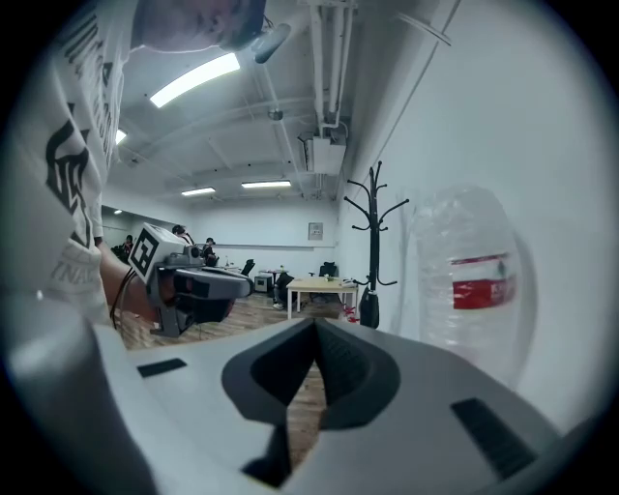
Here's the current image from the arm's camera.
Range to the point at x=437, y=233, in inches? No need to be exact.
11 inches.
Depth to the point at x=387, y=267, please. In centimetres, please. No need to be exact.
111 centimetres.
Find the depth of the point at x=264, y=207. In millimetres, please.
4784 millimetres.
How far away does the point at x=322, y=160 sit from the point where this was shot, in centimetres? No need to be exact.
250 centimetres.
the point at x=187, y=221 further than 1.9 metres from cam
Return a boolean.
True
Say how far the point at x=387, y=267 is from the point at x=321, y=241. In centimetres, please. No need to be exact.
380 centimetres.
